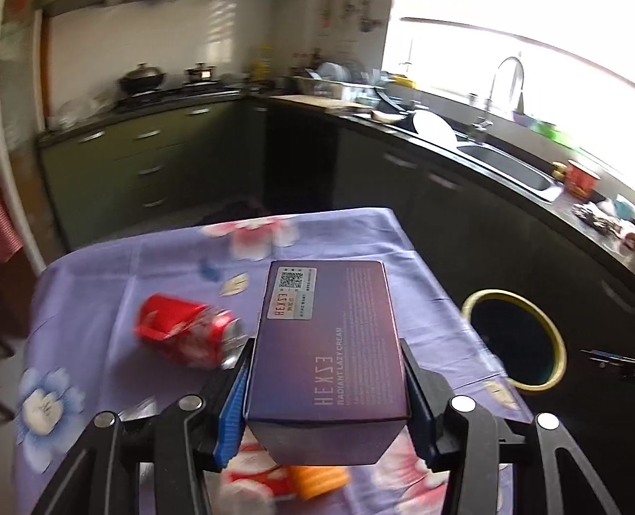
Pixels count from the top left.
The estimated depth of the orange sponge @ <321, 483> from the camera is 179 mm.
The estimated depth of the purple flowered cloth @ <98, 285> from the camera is 366 mm.
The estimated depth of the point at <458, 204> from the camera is 820 mm.
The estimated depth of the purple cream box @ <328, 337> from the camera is 102 mm.
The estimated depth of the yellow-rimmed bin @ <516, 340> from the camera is 515 mm.
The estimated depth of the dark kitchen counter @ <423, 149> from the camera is 851 mm.
